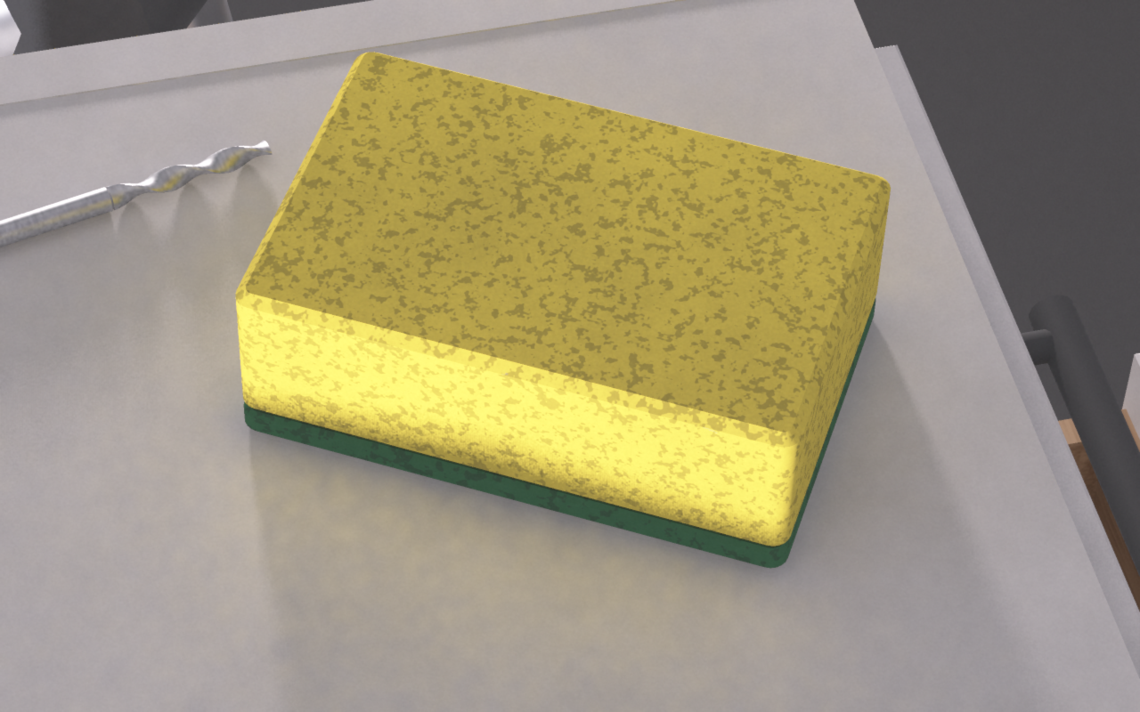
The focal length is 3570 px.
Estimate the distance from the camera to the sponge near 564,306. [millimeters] 677 millimeters
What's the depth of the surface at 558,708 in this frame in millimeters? 665 millimeters
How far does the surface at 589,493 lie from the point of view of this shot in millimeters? 687 millimeters
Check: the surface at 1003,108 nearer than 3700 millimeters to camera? Yes
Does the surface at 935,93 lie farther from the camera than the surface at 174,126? Yes
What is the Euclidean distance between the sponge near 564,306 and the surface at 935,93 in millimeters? 1846 millimeters
